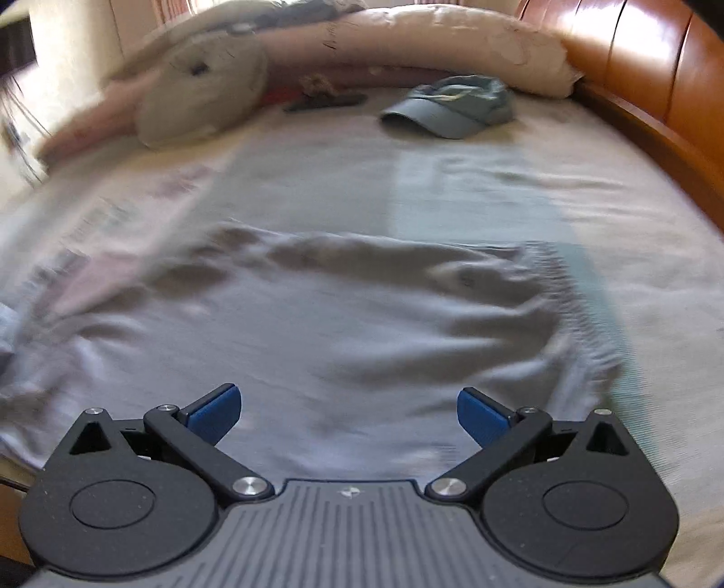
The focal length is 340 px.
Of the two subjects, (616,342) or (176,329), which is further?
(176,329)

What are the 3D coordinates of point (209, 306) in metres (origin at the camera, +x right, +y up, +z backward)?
(-0.105, 0.003, -0.233)

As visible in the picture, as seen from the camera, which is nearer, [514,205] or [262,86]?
[514,205]

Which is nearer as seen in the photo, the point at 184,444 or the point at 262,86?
the point at 184,444

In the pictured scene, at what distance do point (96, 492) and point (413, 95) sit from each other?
23.76 inches

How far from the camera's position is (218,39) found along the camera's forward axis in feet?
1.774

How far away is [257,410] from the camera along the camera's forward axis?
0.581ft

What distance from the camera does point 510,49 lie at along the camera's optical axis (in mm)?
531

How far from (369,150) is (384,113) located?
0.337 ft

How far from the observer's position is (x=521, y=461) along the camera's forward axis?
66 mm

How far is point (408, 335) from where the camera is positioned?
0.644 ft

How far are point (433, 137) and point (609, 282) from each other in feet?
1.056

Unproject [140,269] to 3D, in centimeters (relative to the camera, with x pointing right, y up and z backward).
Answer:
(-21.0, 4.1, -28.6)

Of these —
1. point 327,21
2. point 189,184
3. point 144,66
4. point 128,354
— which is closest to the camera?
point 128,354

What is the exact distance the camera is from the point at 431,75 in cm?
62.9

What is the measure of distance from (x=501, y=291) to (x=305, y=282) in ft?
0.432

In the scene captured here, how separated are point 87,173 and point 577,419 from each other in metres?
1.009

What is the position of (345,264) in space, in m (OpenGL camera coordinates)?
(-0.004, 0.033, -0.237)

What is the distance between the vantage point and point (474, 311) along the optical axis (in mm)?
194

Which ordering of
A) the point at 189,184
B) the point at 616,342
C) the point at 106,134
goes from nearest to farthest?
the point at 616,342
the point at 189,184
the point at 106,134

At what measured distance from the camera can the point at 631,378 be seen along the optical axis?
0.153m

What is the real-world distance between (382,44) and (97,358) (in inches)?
30.62

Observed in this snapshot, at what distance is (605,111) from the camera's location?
50.7 cm
